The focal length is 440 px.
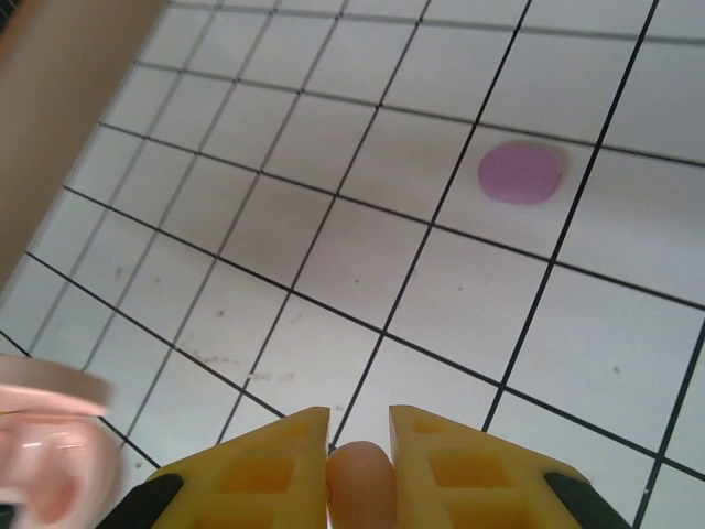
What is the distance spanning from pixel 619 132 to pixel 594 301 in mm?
136

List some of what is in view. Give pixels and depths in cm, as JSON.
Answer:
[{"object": "wooden wall", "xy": [66, 99], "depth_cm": 62.3}]

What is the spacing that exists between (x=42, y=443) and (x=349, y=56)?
1.442 feet

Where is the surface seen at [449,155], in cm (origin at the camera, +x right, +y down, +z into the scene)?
(8.6, -10.0, 38.2)

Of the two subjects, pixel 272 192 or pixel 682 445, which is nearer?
pixel 682 445

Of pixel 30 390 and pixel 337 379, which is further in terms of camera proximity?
pixel 337 379

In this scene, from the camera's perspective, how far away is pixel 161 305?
45.9 centimetres

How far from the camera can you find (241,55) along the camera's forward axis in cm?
52.8

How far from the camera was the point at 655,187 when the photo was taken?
312 millimetres

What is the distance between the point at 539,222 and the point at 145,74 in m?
0.551

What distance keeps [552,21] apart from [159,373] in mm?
495

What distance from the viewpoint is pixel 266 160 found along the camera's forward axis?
46.3 centimetres

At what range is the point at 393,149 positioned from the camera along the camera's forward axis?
40.7 cm

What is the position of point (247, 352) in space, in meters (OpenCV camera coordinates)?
(-0.097, 0.077, 0.402)

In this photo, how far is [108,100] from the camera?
0.610m

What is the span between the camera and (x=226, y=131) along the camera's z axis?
1.638ft

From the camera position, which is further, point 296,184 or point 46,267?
point 46,267

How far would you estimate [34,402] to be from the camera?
12.6 cm
